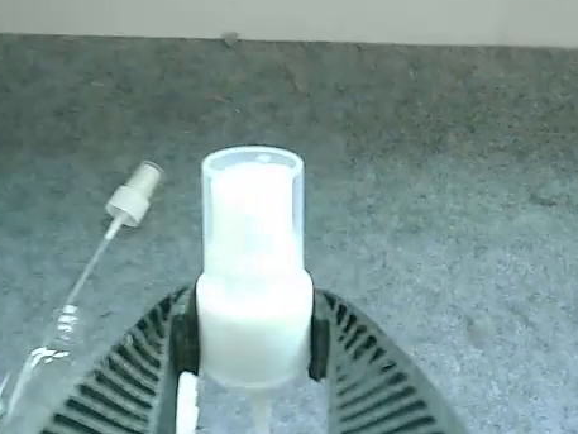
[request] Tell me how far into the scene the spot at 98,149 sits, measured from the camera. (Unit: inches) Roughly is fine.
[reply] roughly 15 inches
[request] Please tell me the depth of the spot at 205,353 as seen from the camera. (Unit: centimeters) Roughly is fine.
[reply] roughly 12 centimeters
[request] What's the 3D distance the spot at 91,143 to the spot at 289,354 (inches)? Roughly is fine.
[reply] roughly 12 inches
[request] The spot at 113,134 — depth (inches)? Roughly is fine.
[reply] roughly 16 inches
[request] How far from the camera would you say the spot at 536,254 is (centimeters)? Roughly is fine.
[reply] roughly 38 centimeters
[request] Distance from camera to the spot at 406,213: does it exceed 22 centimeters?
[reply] yes
